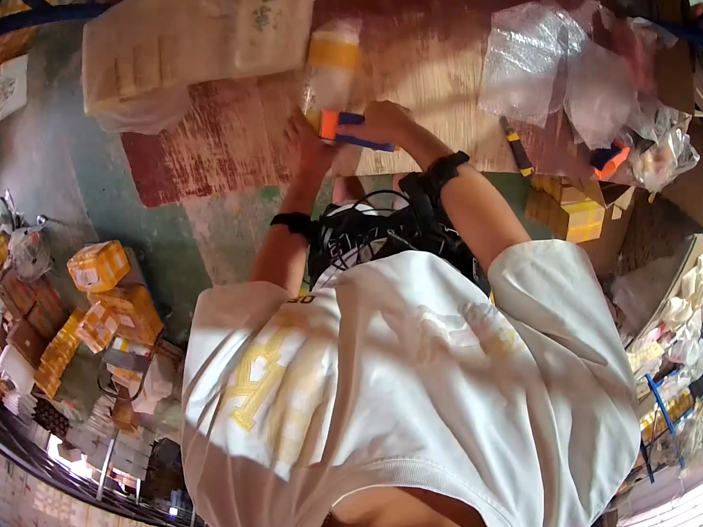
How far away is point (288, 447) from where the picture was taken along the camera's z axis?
7.45 inches

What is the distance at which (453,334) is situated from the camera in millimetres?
256

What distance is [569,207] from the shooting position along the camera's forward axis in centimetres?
104.3

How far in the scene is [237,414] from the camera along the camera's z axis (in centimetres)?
21.5

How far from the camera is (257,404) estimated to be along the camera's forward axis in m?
0.230

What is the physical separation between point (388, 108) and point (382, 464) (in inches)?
19.51

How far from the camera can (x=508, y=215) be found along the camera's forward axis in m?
0.342

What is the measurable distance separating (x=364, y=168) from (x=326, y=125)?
17.5cm

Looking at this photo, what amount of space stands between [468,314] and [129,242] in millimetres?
2024

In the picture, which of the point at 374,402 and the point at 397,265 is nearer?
the point at 374,402

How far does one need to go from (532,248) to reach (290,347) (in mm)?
308

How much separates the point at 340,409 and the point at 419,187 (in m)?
0.316

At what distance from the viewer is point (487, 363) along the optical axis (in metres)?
0.223

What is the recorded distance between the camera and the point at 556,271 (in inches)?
10.84

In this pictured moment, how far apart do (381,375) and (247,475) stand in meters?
0.140

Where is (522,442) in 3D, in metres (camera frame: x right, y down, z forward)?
(0.121, 0.128, 0.151)

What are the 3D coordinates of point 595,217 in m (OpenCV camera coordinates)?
(1.089, -0.209, 0.949)

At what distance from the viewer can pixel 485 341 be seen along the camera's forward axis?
9.40 inches

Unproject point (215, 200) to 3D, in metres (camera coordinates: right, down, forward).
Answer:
(-0.726, -0.333, 1.405)
